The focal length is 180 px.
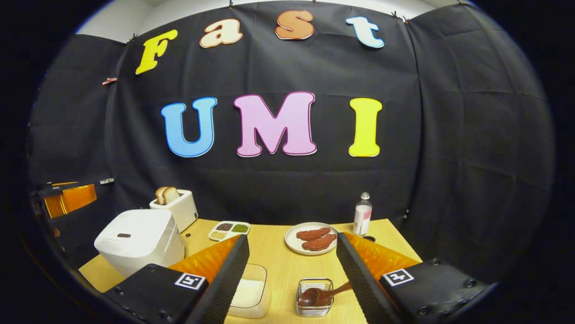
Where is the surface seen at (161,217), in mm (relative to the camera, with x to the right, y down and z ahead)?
(-391, 198, 434)

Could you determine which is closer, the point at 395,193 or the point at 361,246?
the point at 361,246

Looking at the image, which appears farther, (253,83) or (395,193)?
(395,193)

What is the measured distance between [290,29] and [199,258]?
3.372 feet

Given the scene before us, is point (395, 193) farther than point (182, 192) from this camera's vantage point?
Yes

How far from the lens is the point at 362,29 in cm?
67.4

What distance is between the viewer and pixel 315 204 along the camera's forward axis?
0.840 meters

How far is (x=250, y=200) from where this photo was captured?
0.841 m

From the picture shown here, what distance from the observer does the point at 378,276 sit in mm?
68

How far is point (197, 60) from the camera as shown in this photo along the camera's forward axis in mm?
697

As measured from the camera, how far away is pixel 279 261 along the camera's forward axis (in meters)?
0.499

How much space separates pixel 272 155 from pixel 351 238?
0.697 m

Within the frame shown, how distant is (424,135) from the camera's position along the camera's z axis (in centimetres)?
75.2

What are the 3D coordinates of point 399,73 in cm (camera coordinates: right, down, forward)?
(60.8, -54.3, 72.0)

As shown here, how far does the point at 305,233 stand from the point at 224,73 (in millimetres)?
875

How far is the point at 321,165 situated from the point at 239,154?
0.376 m

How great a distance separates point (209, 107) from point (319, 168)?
612 millimetres

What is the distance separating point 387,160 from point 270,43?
88.0cm

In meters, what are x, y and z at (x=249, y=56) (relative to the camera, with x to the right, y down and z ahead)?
(-0.185, -0.570, 0.708)

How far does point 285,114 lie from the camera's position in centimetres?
76.8

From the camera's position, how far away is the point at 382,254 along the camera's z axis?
90mm
